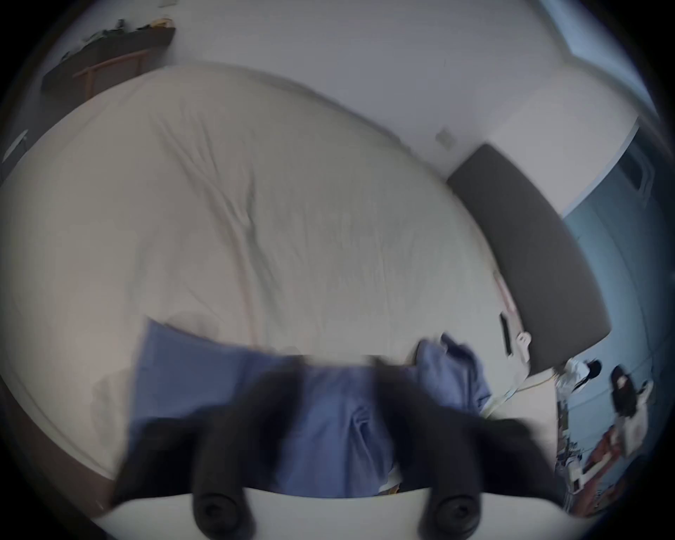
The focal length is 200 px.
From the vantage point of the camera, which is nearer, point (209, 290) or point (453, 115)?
point (209, 290)

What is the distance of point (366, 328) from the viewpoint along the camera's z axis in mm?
235

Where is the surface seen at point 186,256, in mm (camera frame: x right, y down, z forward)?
(-147, -14, 158)

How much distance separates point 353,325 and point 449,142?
157.0 centimetres

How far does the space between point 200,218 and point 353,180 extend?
0.335 meters

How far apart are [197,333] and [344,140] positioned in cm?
63.7

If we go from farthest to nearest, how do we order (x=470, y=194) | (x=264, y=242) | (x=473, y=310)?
(x=470, y=194)
(x=473, y=310)
(x=264, y=242)

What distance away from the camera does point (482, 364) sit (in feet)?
1.177

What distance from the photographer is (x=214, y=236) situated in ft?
0.608

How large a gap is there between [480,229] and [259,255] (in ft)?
4.356

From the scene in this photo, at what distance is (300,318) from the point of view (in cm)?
19.7

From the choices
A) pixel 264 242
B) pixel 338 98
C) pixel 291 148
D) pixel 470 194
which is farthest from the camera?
pixel 470 194

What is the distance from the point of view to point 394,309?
0.278 metres

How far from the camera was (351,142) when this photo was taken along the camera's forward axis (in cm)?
57.9

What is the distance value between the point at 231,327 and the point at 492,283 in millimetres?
937

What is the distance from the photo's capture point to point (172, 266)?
0.477ft

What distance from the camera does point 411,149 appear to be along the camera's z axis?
120.6 centimetres

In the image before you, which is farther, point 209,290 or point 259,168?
point 259,168

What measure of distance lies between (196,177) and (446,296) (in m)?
0.495

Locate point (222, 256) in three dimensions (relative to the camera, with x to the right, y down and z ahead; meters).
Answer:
(-0.117, -0.014, 0.180)

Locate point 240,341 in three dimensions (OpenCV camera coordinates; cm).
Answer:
(-8.4, 6.1, 15.2)

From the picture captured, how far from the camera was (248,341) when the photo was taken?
0.156 meters
